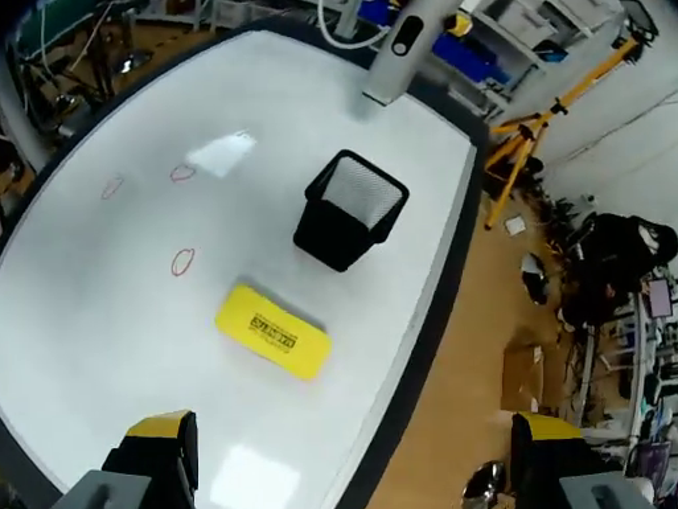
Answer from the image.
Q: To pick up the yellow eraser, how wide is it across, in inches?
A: 1.8
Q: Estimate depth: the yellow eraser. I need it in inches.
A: 9.9
